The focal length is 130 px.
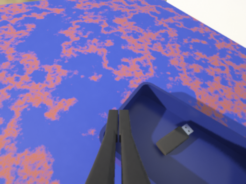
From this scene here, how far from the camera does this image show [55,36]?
0.26 meters

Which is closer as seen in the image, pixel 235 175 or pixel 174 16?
pixel 235 175

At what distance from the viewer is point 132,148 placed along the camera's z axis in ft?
0.24

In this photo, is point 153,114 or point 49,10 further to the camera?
point 49,10

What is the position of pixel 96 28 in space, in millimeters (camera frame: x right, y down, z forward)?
(-61, -149, 300)

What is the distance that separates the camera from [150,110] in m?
0.18

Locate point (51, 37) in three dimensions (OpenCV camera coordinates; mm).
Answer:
(-145, -111, 261)

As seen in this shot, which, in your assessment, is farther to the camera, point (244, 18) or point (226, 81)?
point (244, 18)

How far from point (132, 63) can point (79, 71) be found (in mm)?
96

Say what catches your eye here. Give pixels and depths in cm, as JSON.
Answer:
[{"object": "USB stick", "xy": [174, 139], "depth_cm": 15.5}, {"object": "tray", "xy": [194, 156], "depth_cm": 15.5}]

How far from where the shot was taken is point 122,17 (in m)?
0.34

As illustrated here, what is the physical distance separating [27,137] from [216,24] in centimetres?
66.0

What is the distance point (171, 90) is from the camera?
0.21 meters

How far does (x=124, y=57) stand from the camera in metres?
0.25

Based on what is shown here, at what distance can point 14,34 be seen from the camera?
0.25m

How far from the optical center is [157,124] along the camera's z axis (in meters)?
0.17

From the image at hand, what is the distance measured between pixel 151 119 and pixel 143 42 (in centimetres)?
18.5

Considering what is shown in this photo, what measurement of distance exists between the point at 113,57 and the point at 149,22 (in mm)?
179
